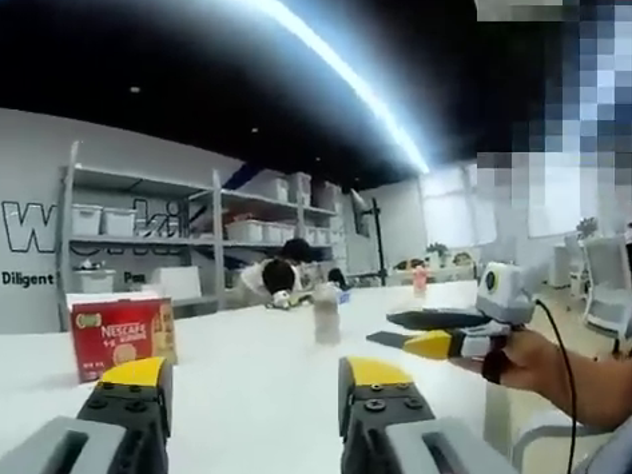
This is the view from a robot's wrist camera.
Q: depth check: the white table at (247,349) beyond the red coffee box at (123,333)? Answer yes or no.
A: yes
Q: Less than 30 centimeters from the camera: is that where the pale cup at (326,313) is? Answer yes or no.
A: no
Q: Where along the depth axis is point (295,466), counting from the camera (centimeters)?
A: It's about 23.6 centimeters away.
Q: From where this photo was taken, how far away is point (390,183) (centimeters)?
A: 592.6 centimeters from the camera.
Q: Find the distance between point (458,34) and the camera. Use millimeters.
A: The camera is 1752 millimeters from point (458,34).
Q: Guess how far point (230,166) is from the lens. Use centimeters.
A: 387.5 centimeters, roughly.
